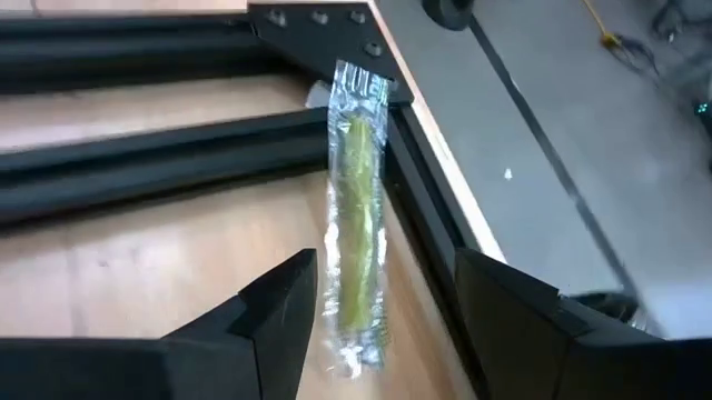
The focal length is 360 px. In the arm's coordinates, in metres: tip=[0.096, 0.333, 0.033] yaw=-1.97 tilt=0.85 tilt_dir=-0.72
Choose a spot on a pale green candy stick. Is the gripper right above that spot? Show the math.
Pale green candy stick: pixel (356, 211)
Where the gripper would land: (360, 285)
Error right in the image ≈ -0.005 m
Error up in the image ≈ 0.026 m
Image right, in the arm's axes = (cos(yaw), sin(yaw)) = (cos(-1.97), sin(-1.97)) = (-0.389, -0.921)
Image up, in the arm's axes = (-sin(yaw), cos(yaw)) = (0.921, -0.389)
Move = error right × image right + error up × image up = -0.005 × (-0.389, -0.921) + 0.026 × (0.921, -0.389) = (0.026, -0.006) m
New position = tip + move = (0.096, 0.333) + (0.026, -0.006) = (0.122, 0.327) m
Length of the move = √(0.026² + (-0.006)²) = 0.027 m
Lined up (within 0.02 m)? 0.027 ≥ 0.02, so no
